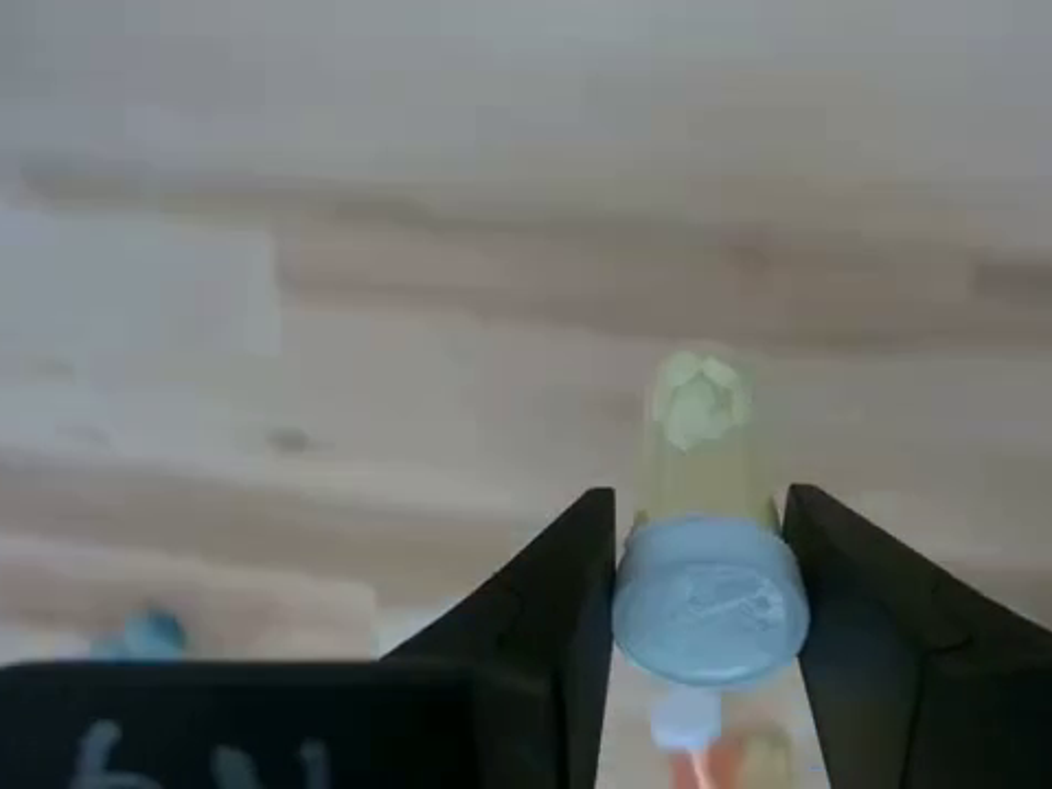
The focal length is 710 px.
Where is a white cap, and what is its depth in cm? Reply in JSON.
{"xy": [687, 715], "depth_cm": 27.8}
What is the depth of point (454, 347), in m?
0.231
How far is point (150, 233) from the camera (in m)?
0.225
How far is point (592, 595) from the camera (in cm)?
8.0
